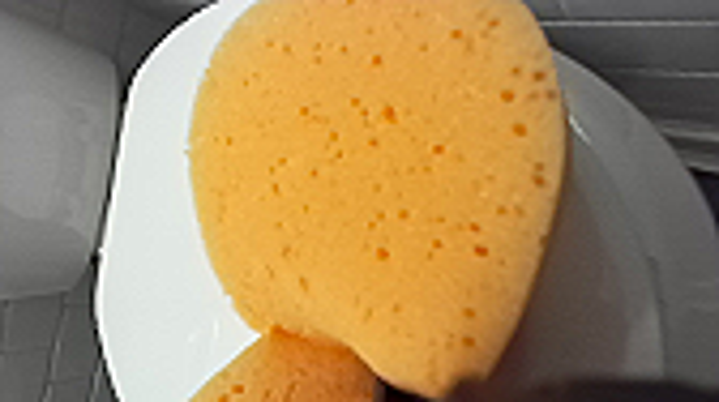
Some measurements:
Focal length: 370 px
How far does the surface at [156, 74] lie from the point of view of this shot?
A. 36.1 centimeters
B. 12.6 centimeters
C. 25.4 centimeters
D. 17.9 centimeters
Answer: A. 36.1 centimeters
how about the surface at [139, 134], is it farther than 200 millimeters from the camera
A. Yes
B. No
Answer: A. Yes
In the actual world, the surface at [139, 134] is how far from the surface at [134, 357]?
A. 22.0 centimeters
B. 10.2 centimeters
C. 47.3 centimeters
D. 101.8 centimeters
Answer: A. 22.0 centimeters
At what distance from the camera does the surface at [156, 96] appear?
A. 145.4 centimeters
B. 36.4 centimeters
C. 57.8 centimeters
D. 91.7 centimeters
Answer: B. 36.4 centimeters
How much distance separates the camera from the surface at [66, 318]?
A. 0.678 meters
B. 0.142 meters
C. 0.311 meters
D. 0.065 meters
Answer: A. 0.678 meters
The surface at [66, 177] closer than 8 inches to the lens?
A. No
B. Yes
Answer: A. No
